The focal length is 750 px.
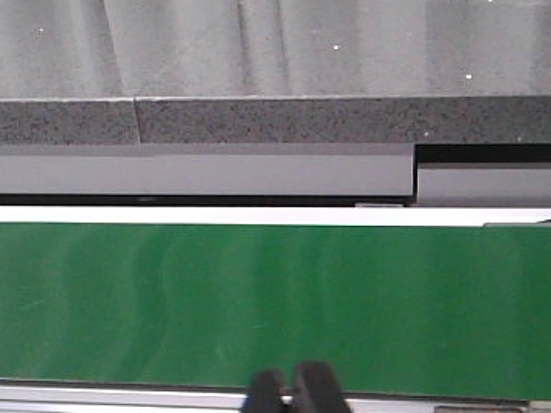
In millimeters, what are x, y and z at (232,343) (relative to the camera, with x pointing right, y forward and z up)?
(-19, 337, -61)

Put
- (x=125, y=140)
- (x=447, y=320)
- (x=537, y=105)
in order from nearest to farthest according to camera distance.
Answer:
1. (x=447, y=320)
2. (x=537, y=105)
3. (x=125, y=140)

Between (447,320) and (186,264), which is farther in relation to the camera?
(186,264)

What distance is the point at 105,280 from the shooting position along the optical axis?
0.395 metres

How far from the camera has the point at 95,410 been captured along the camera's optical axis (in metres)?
0.322

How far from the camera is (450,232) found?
422mm

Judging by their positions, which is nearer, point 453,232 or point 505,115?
point 453,232

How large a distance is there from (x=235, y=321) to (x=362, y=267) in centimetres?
7.8

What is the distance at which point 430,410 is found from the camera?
29.8 centimetres

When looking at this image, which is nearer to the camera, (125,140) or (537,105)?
(537,105)

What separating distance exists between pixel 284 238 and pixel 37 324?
0.141m

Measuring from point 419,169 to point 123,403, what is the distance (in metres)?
0.367

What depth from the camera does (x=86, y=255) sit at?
0.420 m

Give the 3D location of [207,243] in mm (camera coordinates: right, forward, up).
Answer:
(-38, 426, -21)

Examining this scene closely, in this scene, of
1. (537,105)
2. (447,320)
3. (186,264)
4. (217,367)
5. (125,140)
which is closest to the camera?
(217,367)

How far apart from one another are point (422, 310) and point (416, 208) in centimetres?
28.4

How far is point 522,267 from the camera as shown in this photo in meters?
0.384

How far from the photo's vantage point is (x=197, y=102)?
60.0 cm

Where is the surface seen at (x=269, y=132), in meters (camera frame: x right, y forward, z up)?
(-0.005, 0.603, 0.059)

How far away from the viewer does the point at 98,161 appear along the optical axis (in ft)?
2.116

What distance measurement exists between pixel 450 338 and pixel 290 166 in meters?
0.317

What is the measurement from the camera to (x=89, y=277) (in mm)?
399

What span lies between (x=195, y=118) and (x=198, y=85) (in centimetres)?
4.3
